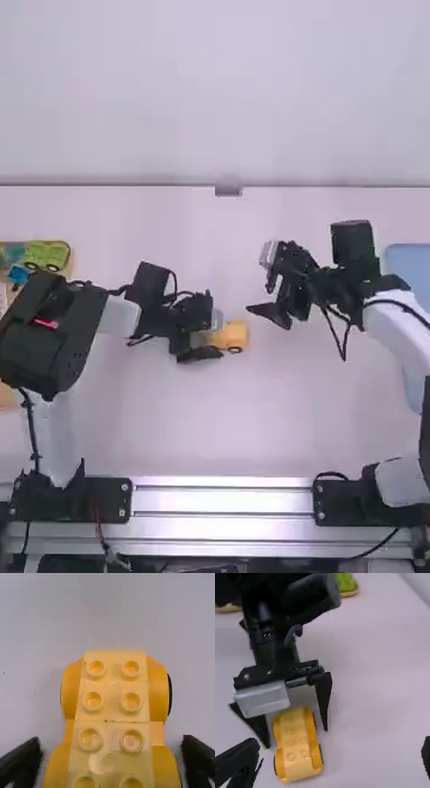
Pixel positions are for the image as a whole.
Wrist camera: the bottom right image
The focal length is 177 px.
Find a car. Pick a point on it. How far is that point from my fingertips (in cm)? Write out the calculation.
Where the fingertips would meet: pixel (341, 746), depth ≈ 9.5 cm
Car: pixel (295, 743), depth ≈ 21.8 cm
Ahead = object depth - fingertip depth = 21.8 - 9.5 = 12.3 cm
Right of the fingertips ≈ -5.6 cm
Down from the fingertips ≈ 4.1 cm
Straight-line distance = sqrt(ahead^2 + right^2 + down^2) = sqrt(12.3^2 + (-5.6)^2 + 4.1^2) = 14.1 cm
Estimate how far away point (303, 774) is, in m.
0.21
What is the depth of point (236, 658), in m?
0.33
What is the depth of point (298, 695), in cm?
29.9
